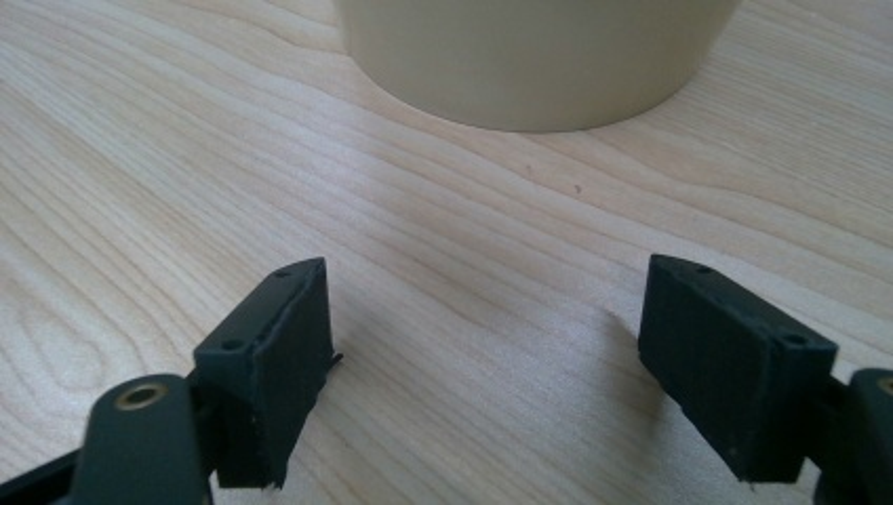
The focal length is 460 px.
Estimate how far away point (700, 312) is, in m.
0.073
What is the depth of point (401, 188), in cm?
12.8
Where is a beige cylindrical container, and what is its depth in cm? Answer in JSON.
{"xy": [523, 66], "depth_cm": 11.8}
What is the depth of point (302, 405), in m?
0.074
